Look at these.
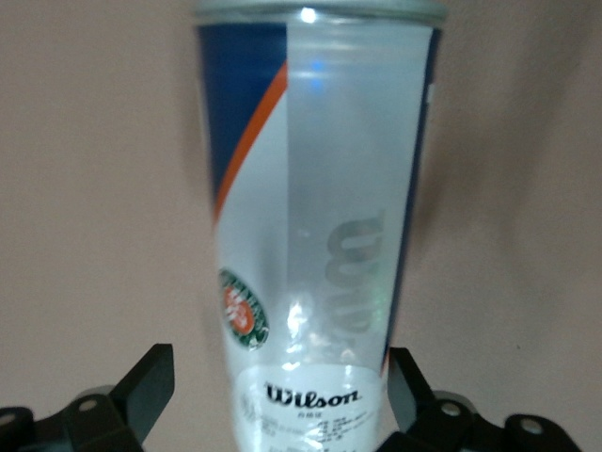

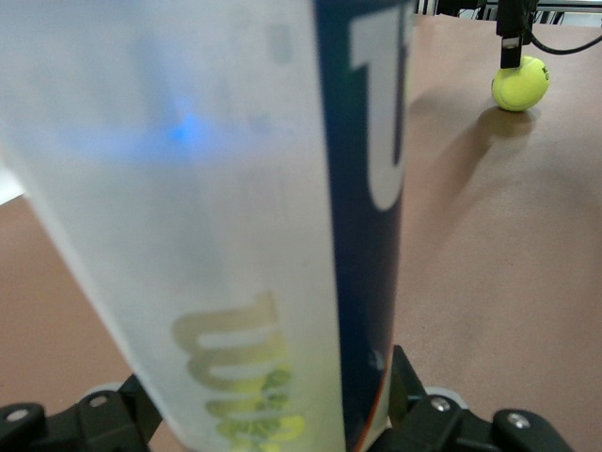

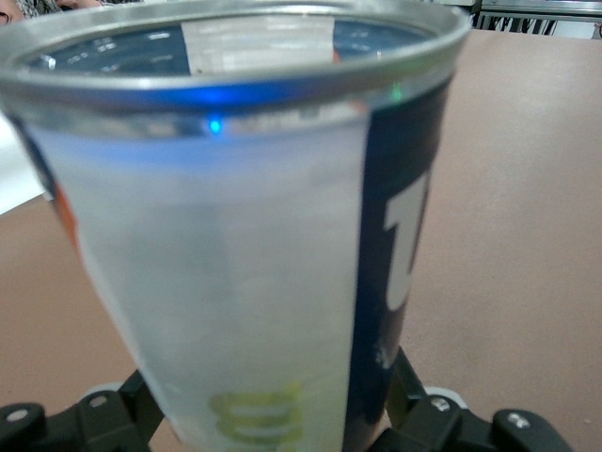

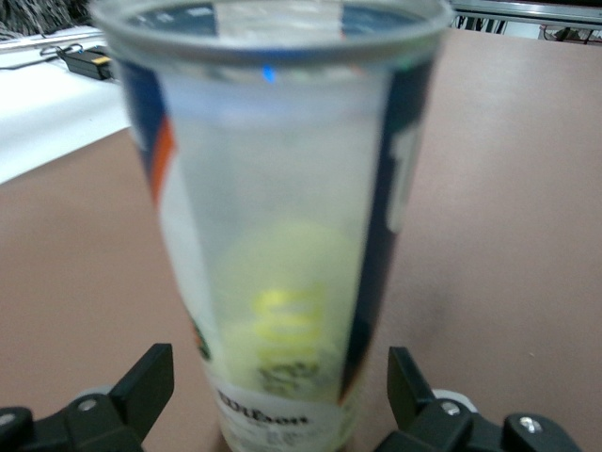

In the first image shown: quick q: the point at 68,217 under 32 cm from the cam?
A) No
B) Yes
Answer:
B
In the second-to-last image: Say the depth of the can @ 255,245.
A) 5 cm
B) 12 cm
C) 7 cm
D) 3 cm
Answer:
C
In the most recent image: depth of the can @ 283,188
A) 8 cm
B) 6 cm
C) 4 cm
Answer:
A
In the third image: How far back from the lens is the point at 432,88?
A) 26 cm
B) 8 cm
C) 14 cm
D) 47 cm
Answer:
A
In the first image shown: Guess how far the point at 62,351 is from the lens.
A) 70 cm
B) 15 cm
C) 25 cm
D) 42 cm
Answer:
C
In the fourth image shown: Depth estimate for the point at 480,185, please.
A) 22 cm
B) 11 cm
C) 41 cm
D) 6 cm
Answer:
C
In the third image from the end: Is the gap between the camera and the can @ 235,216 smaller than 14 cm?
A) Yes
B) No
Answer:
A
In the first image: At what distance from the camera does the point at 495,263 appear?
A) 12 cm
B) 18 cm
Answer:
B
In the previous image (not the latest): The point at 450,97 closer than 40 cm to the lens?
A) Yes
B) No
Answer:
B
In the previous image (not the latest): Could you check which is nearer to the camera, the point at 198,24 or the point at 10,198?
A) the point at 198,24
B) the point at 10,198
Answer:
A
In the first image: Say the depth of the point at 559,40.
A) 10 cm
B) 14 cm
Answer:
B
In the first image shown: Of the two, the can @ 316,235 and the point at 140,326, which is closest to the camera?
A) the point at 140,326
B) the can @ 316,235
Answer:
B
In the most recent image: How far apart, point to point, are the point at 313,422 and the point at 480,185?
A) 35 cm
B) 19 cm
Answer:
A
